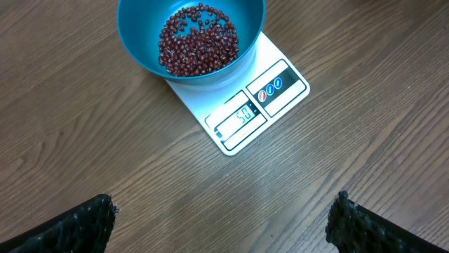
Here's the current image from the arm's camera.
left or right of the jaws: the white scale at column 236, row 107
Options: right | left
=> right
How far must the jaws travel forward to reach the level of the white scale at column 236, row 107?
Options: 9 inches | 65 inches | 17 inches | 33 inches
=> 9 inches
